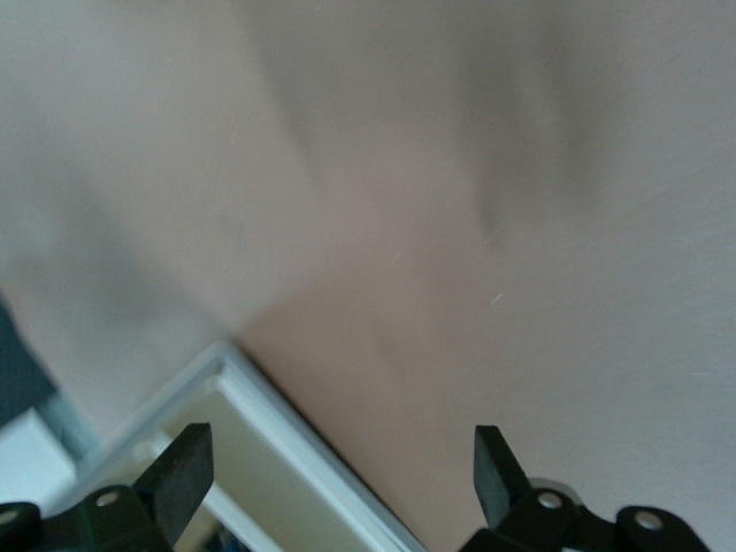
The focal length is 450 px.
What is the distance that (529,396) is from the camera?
9.79 inches

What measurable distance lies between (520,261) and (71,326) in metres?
0.521

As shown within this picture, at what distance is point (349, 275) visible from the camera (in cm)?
26.9

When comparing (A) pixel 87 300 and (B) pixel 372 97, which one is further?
(A) pixel 87 300

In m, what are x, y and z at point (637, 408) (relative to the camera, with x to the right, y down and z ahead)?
(0.132, 0.064, 0.220)

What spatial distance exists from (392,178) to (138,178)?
206 mm

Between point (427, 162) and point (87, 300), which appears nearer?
point (427, 162)

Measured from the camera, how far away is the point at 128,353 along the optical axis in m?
0.476

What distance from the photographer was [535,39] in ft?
0.539

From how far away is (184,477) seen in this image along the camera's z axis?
0.128m

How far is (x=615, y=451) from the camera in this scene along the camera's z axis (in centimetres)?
23.8

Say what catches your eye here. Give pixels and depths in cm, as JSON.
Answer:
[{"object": "cabinet", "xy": [303, 444], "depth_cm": 35.9}]

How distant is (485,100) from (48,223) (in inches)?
16.75

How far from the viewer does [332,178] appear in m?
0.239

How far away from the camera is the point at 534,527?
0.095 m

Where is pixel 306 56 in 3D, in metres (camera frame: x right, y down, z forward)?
(-0.031, -0.107, 0.212)

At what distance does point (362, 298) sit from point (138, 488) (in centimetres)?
17.5
